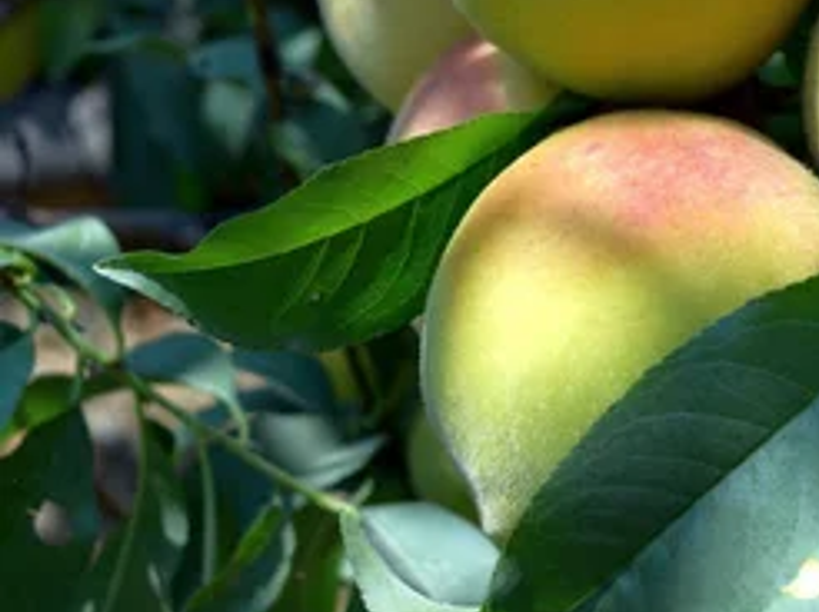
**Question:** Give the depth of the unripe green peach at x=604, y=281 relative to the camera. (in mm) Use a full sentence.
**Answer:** The depth of the unripe green peach at x=604, y=281 is 435 mm.

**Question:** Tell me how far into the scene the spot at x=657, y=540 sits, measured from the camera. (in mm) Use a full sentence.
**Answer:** From the viewpoint of this photo, the spot at x=657, y=540 is 404 mm away.

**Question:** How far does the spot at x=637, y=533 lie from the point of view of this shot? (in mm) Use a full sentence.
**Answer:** The z-distance from the camera to the spot at x=637, y=533 is 405 mm.

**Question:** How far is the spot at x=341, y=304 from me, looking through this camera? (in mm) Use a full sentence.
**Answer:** The distance between the camera and the spot at x=341, y=304 comes out to 465 mm.

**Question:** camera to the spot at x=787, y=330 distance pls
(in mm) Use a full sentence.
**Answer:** The spot at x=787, y=330 appears at a camera distance of 412 mm.

